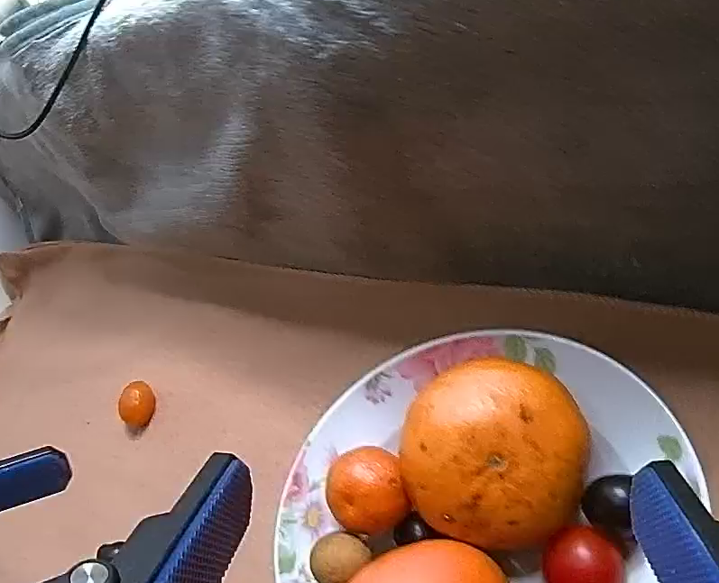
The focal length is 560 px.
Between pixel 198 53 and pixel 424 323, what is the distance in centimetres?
16.7

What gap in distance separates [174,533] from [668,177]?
0.169 meters

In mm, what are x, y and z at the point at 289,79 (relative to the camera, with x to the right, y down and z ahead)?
(-26, -72, 181)

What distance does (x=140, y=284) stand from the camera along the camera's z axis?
0.407m

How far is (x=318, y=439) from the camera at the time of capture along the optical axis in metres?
0.244

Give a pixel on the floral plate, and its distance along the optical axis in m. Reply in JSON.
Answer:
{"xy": [649, 404], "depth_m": 0.188}

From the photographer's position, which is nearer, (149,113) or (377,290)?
(149,113)

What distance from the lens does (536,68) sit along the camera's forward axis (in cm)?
14.5

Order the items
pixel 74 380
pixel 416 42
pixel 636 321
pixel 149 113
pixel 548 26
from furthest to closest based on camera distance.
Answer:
pixel 74 380, pixel 149 113, pixel 636 321, pixel 416 42, pixel 548 26

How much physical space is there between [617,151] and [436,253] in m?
0.103

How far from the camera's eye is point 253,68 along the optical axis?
18.6 centimetres

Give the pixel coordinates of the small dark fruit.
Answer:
(410, 529)

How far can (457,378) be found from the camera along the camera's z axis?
195mm

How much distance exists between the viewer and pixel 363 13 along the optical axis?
0.152m

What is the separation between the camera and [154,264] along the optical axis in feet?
1.345

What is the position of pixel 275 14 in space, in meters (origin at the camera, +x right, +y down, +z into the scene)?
(-0.030, -0.090, 0.166)

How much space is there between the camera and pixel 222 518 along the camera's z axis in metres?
0.098

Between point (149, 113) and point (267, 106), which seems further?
point (149, 113)

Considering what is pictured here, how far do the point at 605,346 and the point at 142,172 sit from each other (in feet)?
0.828
